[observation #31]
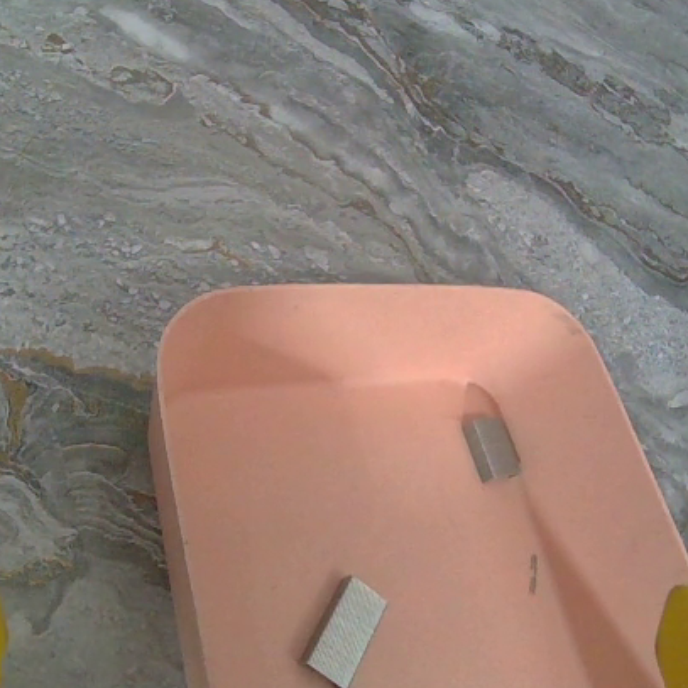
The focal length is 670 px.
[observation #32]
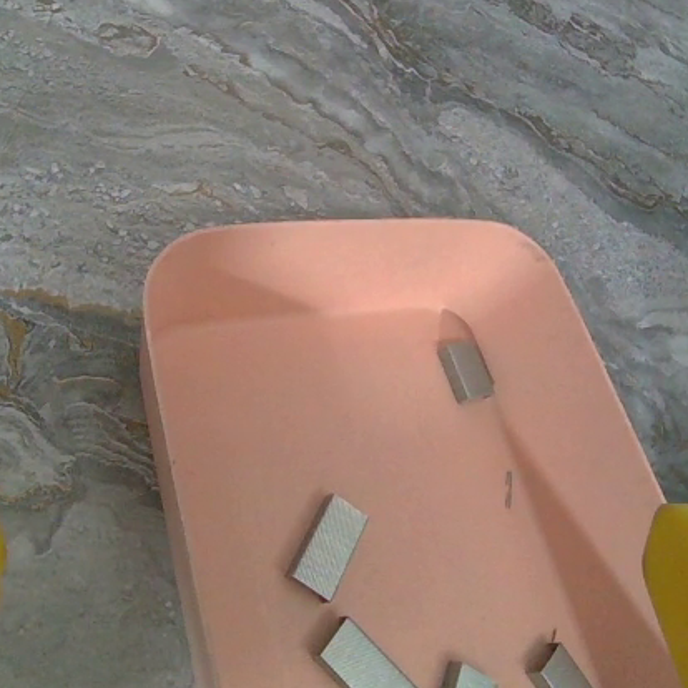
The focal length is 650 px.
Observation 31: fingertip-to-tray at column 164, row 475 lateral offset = 3 centimetres to the left
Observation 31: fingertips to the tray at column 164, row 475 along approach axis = 5 centimetres
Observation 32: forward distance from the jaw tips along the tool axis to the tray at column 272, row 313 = 11 centimetres
